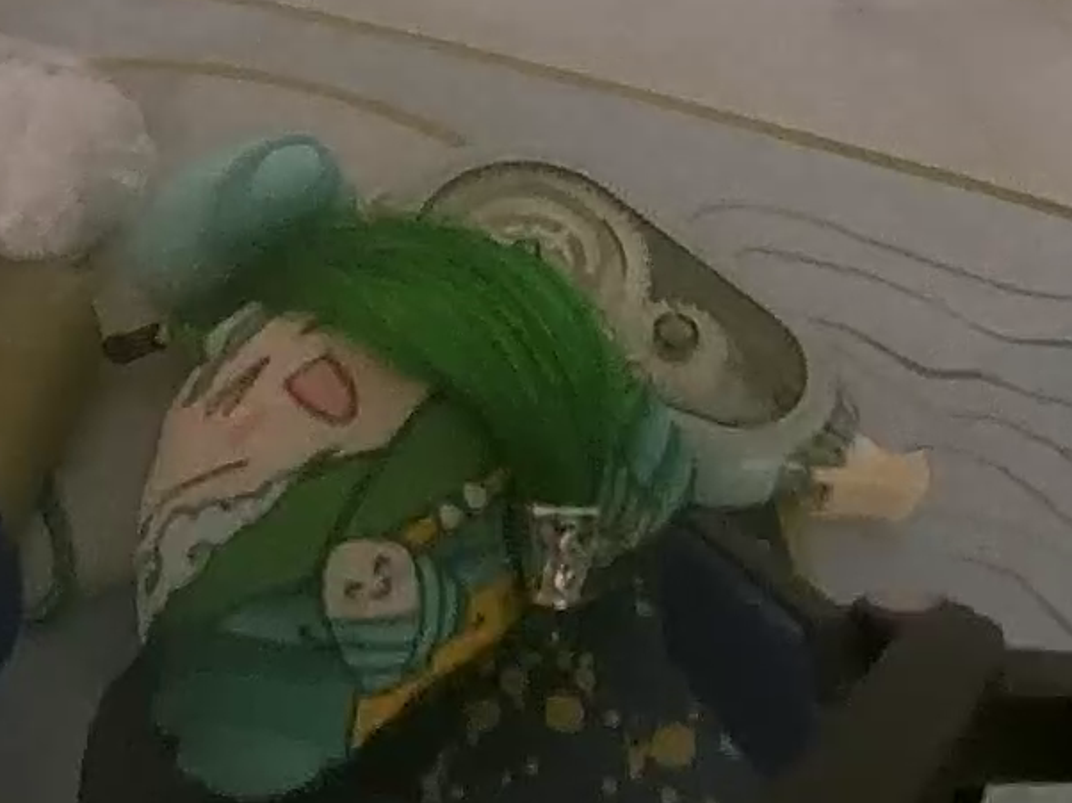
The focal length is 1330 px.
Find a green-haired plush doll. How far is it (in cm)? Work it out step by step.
Pixel: (410, 429)
Edges: (142, 613), (580, 292)
Size in the image = sqrt((580 - 142)**2 + (613 - 292)**2) = 543 px
Real size ~ 7.0 cm
Distance from the camera = focal length * real size / size in the image = 1330 * 7.0 / 543 = 17.1 cm
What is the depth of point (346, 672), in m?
0.154
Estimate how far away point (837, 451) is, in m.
0.191
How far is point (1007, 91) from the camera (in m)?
0.257
